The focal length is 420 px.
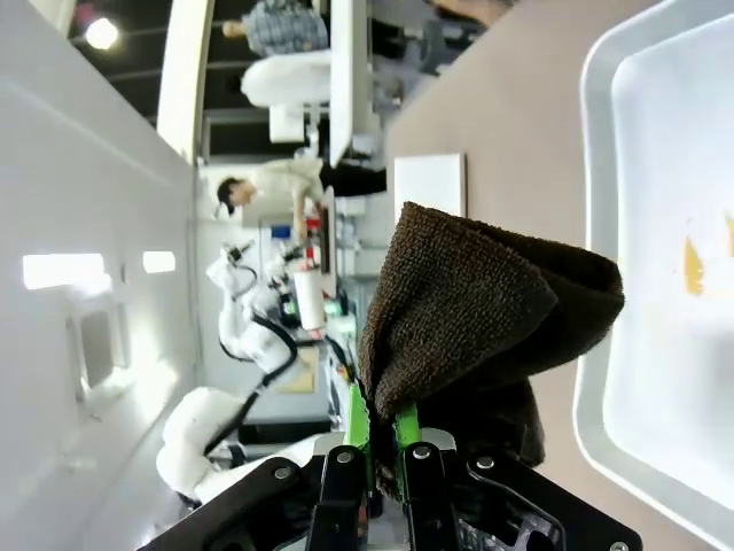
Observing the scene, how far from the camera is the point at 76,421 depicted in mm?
2198

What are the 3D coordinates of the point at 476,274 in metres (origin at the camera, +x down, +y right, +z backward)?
(-0.003, 0.032, -0.120)

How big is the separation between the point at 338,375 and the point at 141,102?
4587mm

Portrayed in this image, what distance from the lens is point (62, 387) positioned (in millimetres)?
2095

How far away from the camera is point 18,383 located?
164.4cm

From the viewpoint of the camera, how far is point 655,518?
24.1cm

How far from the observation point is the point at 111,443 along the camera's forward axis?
266.4 centimetres

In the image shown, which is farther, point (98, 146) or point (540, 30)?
point (98, 146)

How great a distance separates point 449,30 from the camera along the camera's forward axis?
6.461 ft

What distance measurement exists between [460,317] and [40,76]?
284.6 centimetres

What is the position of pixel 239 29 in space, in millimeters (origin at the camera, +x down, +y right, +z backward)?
(-2664, -1346, -3695)

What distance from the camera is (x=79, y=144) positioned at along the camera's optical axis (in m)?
2.375

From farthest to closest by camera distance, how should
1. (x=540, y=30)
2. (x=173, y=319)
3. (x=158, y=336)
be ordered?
(x=173, y=319) → (x=158, y=336) → (x=540, y=30)

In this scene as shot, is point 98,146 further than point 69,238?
Yes

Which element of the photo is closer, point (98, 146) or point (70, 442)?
point (70, 442)

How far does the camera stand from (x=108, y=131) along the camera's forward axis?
281.4cm

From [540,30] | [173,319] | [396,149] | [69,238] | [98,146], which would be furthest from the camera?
[173,319]

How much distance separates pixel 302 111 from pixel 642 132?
16.391ft

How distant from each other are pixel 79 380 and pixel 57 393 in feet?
0.981

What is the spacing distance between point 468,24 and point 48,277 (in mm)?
2892

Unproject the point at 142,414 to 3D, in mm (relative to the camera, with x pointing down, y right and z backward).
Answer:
(1206, -2063, -3342)

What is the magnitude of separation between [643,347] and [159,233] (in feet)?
15.202

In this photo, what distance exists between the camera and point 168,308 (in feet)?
14.188
